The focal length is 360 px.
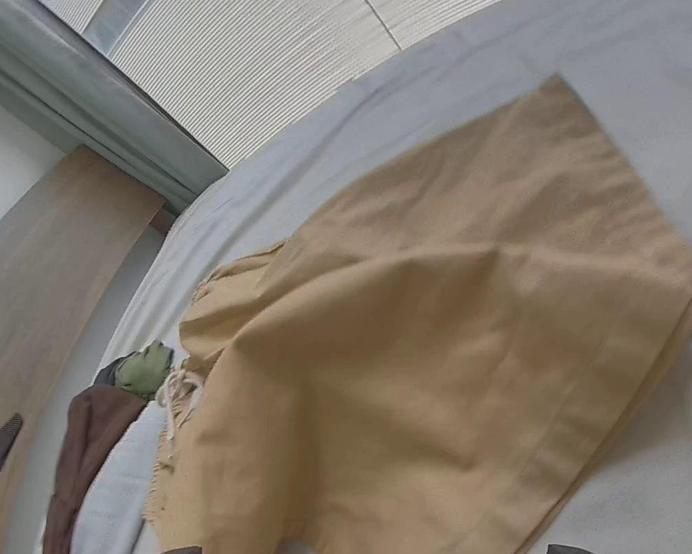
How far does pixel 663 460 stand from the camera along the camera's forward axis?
0.301 ft

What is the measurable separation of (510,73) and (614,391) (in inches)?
16.59

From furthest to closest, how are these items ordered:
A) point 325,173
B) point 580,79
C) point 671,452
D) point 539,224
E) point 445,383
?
1. point 325,173
2. point 580,79
3. point 539,224
4. point 445,383
5. point 671,452

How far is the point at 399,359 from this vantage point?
6.42 inches

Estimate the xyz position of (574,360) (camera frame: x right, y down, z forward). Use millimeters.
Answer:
(90, 29, 122)

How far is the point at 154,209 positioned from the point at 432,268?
4.409 feet

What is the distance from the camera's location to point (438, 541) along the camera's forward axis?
0.395ft

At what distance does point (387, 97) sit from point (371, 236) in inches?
18.21

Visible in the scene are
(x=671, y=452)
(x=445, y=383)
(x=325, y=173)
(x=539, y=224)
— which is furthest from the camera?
(x=325, y=173)

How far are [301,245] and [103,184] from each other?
1225mm

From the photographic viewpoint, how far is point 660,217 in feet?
0.495

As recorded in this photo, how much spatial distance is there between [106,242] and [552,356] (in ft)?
4.167

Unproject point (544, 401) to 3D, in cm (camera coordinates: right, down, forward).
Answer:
(8.1, 4.7, 12.5)

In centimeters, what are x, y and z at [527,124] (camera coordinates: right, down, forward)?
(13.0, -11.9, 24.6)

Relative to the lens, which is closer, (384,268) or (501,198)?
(384,268)

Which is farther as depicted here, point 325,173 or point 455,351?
point 325,173

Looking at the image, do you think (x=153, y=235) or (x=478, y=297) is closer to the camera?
(x=478, y=297)

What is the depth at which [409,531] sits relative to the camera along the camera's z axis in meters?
0.131

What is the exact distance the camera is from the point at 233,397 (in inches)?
6.13

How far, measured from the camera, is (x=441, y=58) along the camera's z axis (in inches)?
24.31

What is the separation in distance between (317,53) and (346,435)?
1.182 meters

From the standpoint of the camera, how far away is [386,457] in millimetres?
156

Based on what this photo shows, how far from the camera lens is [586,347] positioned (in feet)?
0.391
